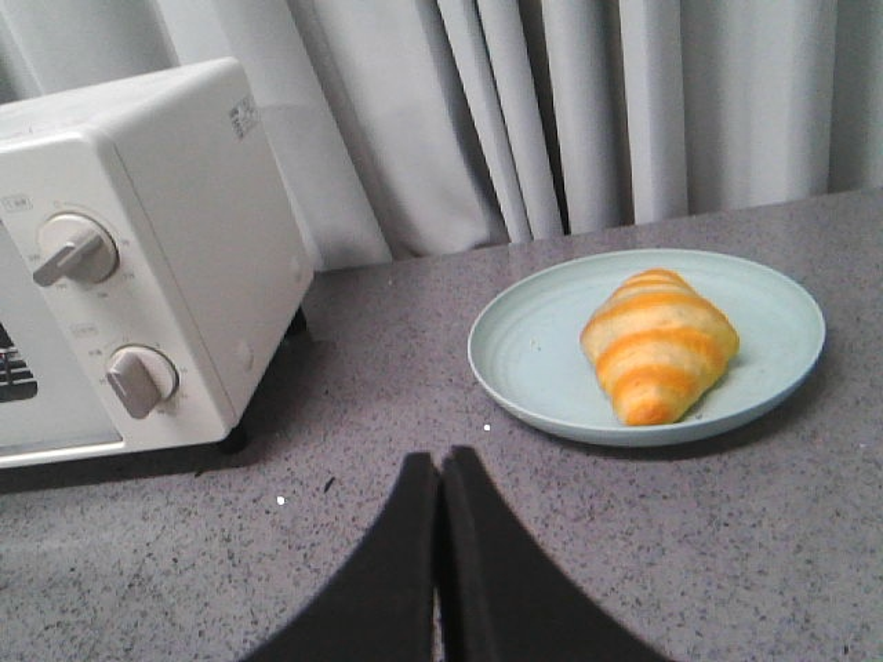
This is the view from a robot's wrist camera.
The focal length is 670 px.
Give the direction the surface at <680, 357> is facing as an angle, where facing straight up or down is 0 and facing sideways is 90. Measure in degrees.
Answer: 41
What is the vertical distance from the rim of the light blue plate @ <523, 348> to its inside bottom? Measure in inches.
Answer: 1.0
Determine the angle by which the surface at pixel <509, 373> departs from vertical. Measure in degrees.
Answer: 72
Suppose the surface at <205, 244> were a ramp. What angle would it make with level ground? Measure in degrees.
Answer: 90
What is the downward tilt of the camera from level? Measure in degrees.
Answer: 29
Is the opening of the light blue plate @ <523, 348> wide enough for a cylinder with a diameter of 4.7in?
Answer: Yes.
